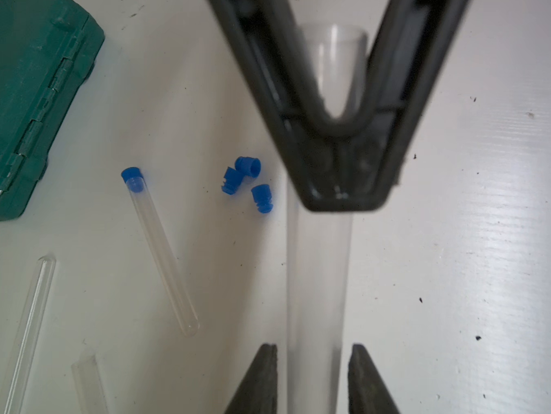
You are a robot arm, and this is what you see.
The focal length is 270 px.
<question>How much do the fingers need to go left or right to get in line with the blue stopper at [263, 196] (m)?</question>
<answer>0.041 m left</answer>
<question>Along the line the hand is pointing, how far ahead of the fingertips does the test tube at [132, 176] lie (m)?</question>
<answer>0.186 m</answer>
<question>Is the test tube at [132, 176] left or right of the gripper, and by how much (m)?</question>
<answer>0.175 m left</answer>
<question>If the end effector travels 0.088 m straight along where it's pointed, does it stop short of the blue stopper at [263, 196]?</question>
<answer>Yes</answer>
